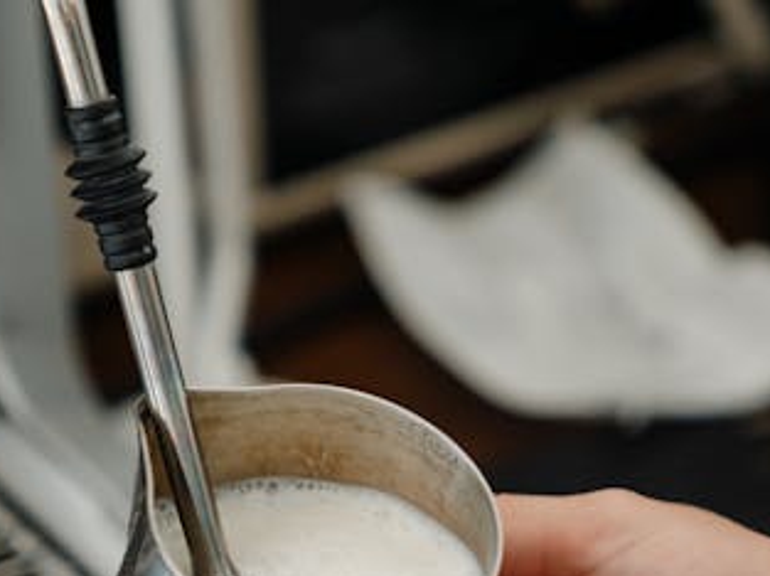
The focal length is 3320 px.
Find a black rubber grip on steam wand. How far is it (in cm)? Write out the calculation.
Location: (111, 183)
Edge pixels: (89, 104), (131, 267)
Span in pixels = sqrt((131 - 89)^2 + (267 - 104)^2) = 168 px
Physical span ≈ 3.8 cm
Distance = focal length * physical span / span in pixels = 3320 * 3.8 / 168 = 75.1 cm
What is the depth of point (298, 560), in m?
0.785
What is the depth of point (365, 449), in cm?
78.8
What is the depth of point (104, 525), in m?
1.010
